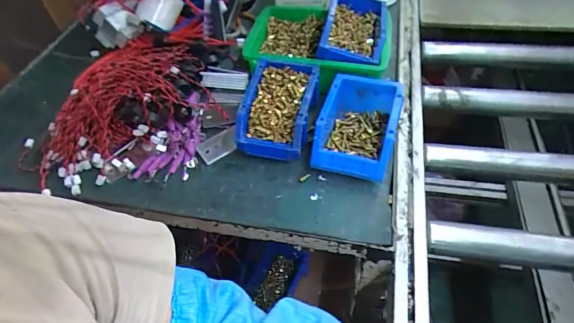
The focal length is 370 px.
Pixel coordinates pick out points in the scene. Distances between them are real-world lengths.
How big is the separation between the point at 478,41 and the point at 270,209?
24.69 inches

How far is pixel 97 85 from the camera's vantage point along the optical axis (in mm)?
578

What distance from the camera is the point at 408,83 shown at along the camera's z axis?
727mm

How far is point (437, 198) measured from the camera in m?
0.879

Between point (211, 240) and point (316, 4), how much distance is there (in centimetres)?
56.6

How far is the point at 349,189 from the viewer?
0.538 meters

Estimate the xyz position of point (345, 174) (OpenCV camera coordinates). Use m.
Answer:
(0.084, 0.019, 0.528)

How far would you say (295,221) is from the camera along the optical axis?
505 millimetres

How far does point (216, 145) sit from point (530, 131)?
0.852 metres

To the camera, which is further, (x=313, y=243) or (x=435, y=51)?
(x=435, y=51)

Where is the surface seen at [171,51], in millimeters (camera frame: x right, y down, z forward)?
(-215, -206, 683)

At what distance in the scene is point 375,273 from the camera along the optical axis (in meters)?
0.522

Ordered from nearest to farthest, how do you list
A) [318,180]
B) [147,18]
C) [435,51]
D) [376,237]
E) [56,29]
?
[376,237]
[318,180]
[147,18]
[435,51]
[56,29]

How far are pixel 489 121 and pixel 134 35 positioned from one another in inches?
34.58

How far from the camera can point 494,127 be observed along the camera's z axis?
969 mm

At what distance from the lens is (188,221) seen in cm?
53.0

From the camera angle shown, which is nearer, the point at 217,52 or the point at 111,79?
the point at 111,79

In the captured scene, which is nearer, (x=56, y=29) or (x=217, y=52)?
(x=217, y=52)

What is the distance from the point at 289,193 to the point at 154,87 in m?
0.273

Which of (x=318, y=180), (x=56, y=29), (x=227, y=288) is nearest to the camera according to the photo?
(x=227, y=288)

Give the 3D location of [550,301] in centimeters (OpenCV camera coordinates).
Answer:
(47.0, 24.9, 65.2)

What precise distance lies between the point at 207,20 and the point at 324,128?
358mm

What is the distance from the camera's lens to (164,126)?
599 mm
